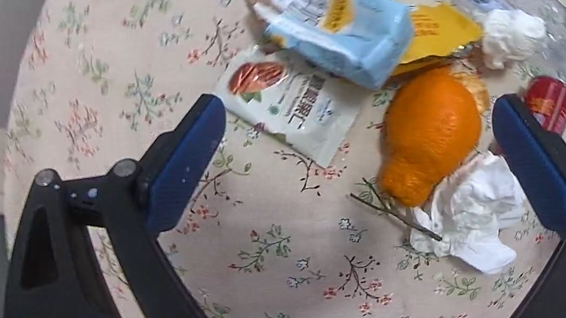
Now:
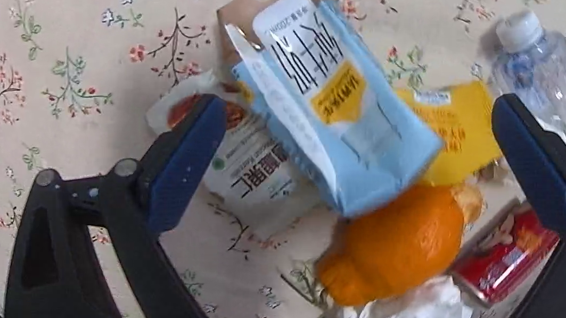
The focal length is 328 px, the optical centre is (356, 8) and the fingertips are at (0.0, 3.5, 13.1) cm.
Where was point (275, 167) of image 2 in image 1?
[315, 96]
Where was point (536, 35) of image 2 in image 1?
out of view
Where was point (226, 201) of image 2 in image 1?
[288, 138]
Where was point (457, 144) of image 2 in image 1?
[433, 31]
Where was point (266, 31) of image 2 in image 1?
[281, 0]
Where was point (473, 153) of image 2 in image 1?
[450, 36]
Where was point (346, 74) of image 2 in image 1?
out of view
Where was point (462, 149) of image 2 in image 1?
[440, 33]
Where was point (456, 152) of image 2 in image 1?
[435, 35]
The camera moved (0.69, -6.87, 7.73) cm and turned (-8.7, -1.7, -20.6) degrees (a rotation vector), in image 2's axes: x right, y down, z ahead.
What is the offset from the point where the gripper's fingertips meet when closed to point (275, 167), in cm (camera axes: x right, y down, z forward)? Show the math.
In image 1: (315, 96)
Lens distortion: too large to triangulate
Depth ≈ 15.5 cm
Right of the camera ≈ -4.3 cm
Down from the camera ≈ 8.4 cm
From the fingertips = (right, down, depth) - fingertips = (-4.3, 8.4, 15.5) - (0.0, 3.5, 13.1) = (-4.3, 4.9, 2.4) cm
Would closing now pinch that exact spot? no
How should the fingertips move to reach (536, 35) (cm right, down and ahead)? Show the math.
In image 1: out of view, so can't triangulate
Depth ≈ 19.1 cm
Right of the camera ≈ 11.8 cm
Down from the camera ≈ 1.8 cm
From the fingertips = (right, down, depth) - fingertips = (11.8, 1.8, 19.1) - (0.0, 3.5, 13.1) = (11.8, -1.7, 6.0) cm
Would closing now pinch that exact spot? no
